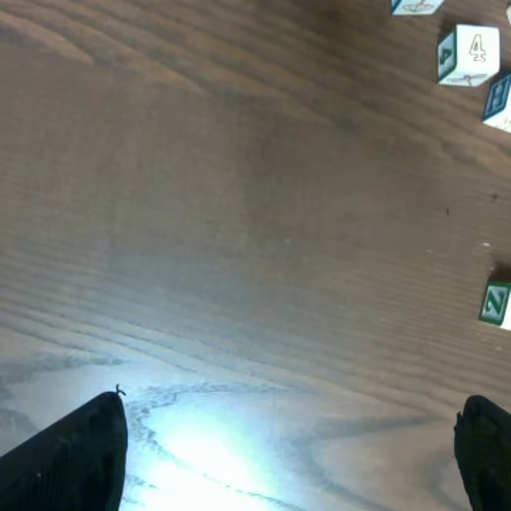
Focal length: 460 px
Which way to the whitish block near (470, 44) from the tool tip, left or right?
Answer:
right
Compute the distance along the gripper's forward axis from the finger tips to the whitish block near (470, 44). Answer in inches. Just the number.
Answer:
10.2
